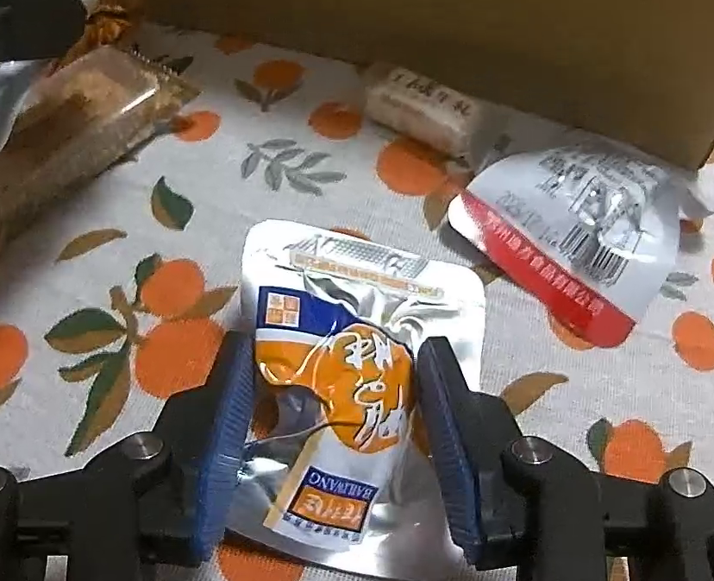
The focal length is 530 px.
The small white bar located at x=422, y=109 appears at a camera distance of 16.9 centimeters.
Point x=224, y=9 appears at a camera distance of 20.5 centimeters.
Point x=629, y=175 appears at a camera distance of 14.6 centimeters.
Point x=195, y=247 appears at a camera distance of 15.6 centimeters.
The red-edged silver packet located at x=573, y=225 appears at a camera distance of 14.5 centimeters.
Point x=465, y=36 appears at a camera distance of 17.3 centimeters.
